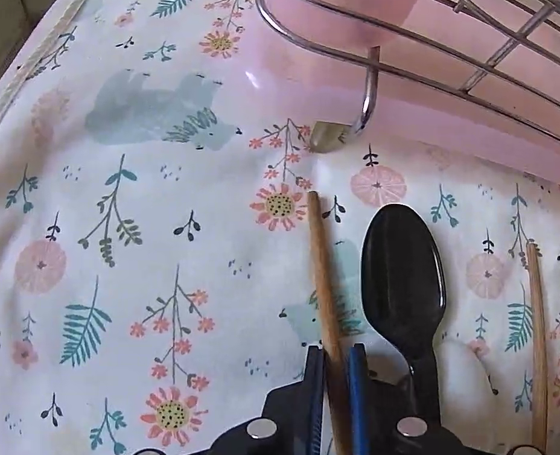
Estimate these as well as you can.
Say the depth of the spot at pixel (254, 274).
12.9 cm or so.
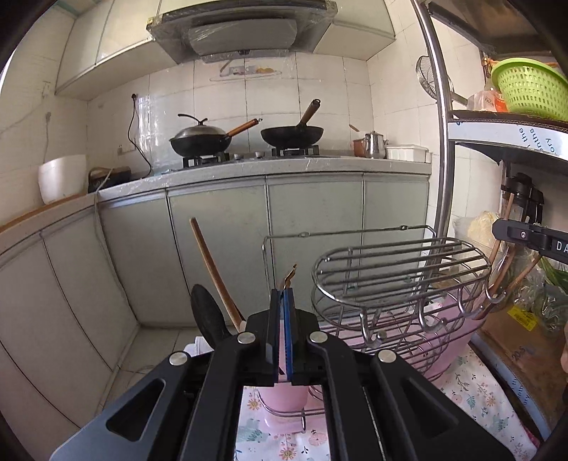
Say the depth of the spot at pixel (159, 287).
88.3 cm or so.
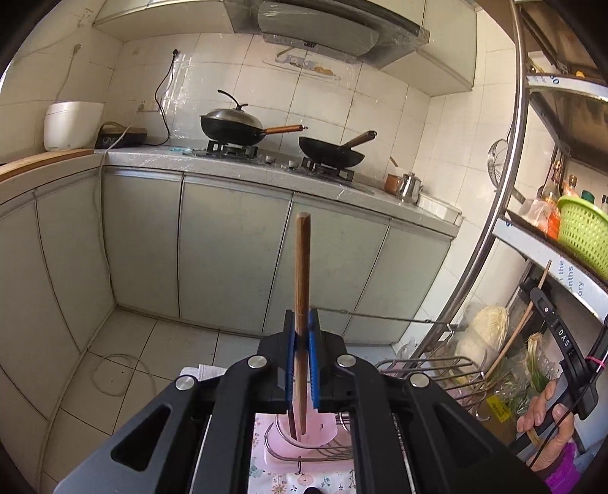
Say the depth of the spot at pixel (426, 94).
107.7 cm or so.
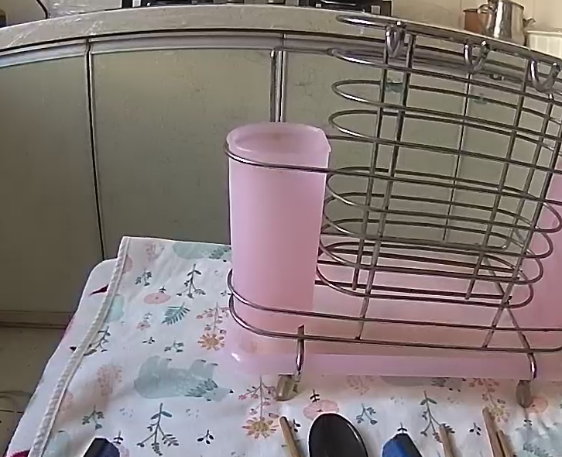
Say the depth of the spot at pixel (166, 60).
89.4 cm or so.
